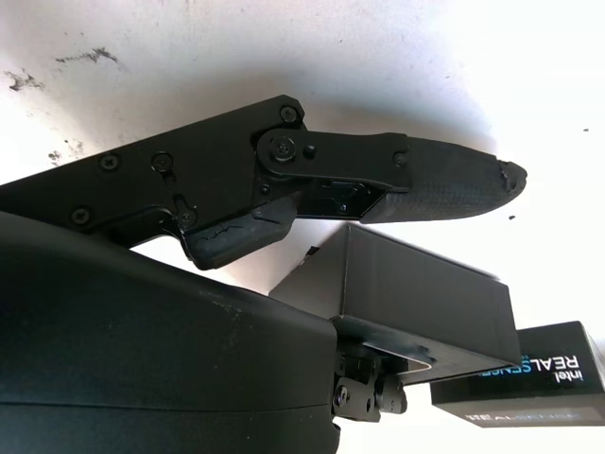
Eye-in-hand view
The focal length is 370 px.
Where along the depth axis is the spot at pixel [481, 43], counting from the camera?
92mm
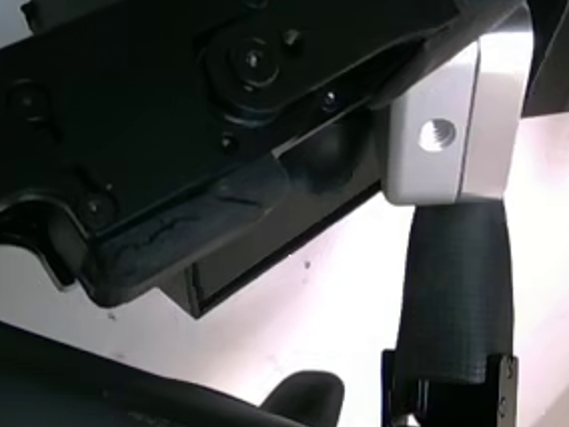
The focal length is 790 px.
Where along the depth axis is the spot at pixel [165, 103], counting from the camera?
87mm
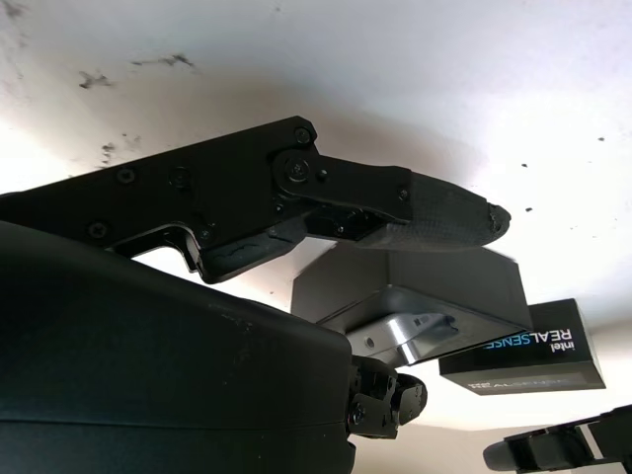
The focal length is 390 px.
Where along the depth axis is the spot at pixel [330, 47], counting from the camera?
118mm
